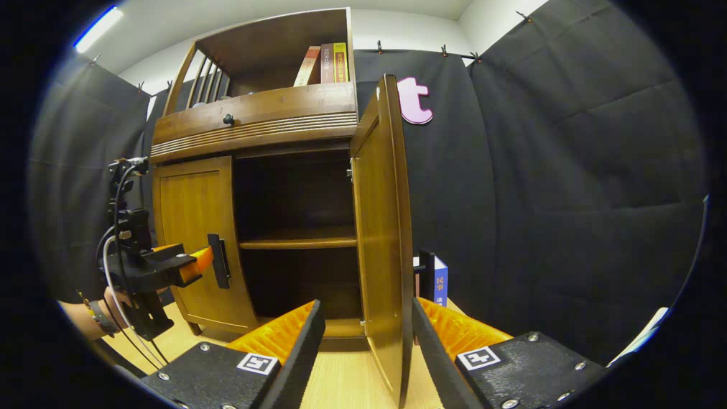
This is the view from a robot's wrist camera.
Prompt: Can you tell if pixel (x=514, y=80) is closer to the camera than pixel (x=493, y=275)? Yes or no?
Response: yes

Prompt: Which has the larger distance to the camera, pixel (x=448, y=162) or pixel (x=378, y=176)?
Response: pixel (x=448, y=162)

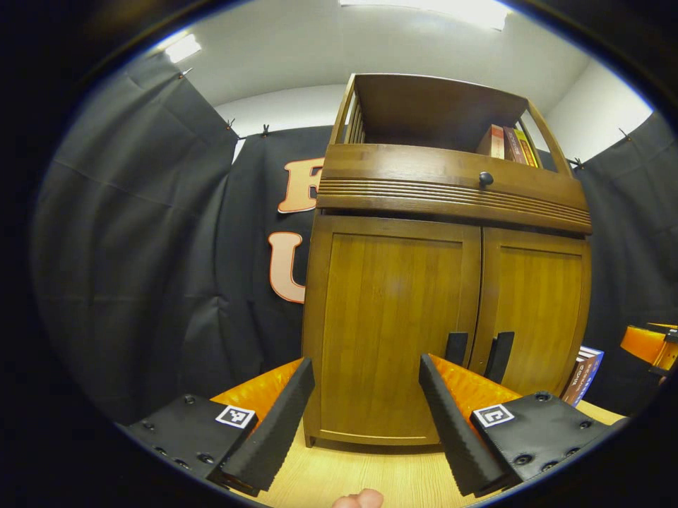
Prompt: Can you tell if pixel (x=319, y=110) is closer to the camera than pixel (x=504, y=290)? Yes or no?
Response: no

Prompt: Which has the larger distance to the camera, pixel (x=303, y=203) or pixel (x=315, y=290)?
Response: pixel (x=303, y=203)

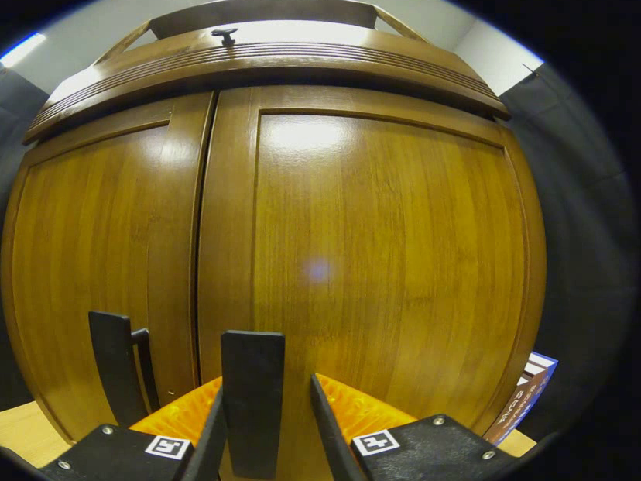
Prompt: Can you tell if pixel (x=355, y=338) is closer to the camera than pixel (x=314, y=403)? Yes or no?
Response: no

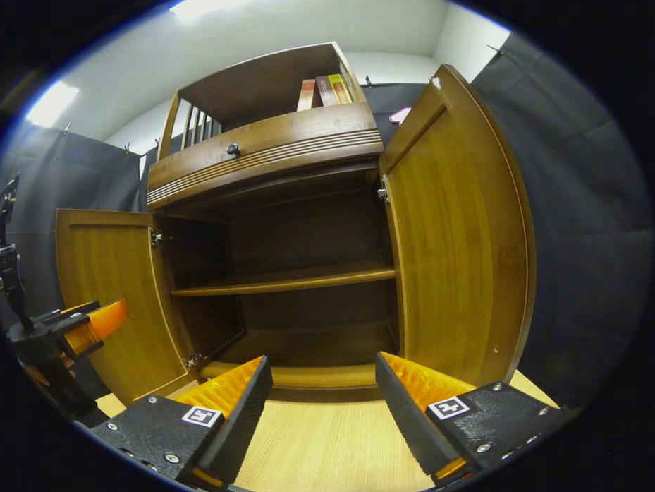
Prompt: Can you tell if pixel (x=130, y=223) is closer to the camera than pixel (x=469, y=190)? Yes or no?
Response: no

